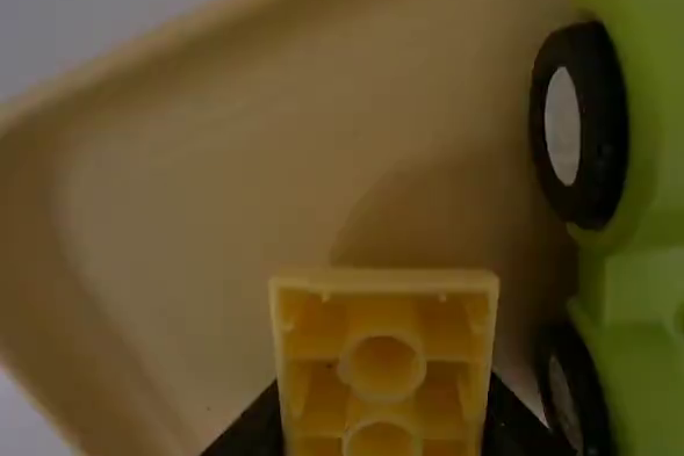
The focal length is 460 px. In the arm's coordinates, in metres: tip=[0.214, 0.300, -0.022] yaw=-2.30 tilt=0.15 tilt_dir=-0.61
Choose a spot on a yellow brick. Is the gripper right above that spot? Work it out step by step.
Yellow brick: pixel (383, 391)
Spot straight below the gripper: (383, 392)
Gap right in the image ≈ 0.000 m
Gap up in the image ≈ 0.017 m
Image right, in the arm's axes = (cos(yaw), sin(yaw)) = (cos(-2.30), sin(-2.30)) = (-0.666, -0.746)
Image up, in the arm's axes = (-sin(yaw), cos(yaw)) = (0.746, -0.666)
Move = gap right × image right + gap up × image up = 0.000 × (-0.666, -0.746) + 0.017 × (0.746, -0.666) = (0.013, -0.011) m
New position = tip + move = (0.214, 0.300) + (0.013, -0.011) = (0.227, 0.289) m
Distance to move = √(0.013² + (-0.011)²) = 0.017 m
Lined up (within 0.02 m)? 0.017 < 0.02, so yes
